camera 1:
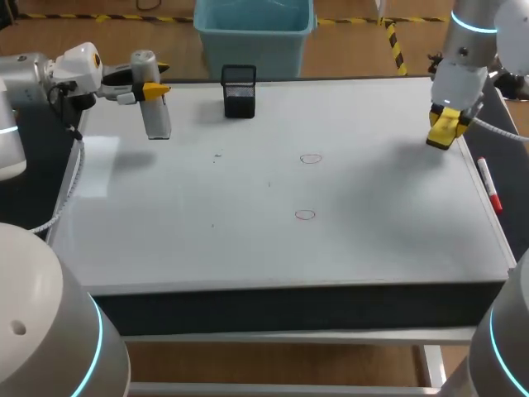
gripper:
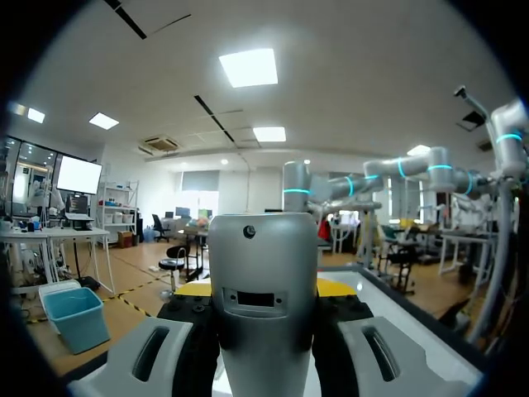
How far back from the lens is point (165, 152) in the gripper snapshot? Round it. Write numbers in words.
Four hundred nineteen centimetres

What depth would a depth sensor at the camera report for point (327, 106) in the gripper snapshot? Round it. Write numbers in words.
Two hundred twenty-five centimetres

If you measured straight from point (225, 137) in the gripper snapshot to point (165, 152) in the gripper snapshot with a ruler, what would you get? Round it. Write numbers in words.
Two hundred seven centimetres

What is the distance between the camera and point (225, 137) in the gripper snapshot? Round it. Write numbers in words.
Three hundred fifty-five centimetres

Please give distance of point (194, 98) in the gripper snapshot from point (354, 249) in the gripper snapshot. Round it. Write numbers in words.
Four hundred ninety-five centimetres

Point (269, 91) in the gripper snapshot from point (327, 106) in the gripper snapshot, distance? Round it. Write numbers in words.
Ninety centimetres

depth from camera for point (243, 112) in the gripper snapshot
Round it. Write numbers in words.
Two hundred fifty-five centimetres

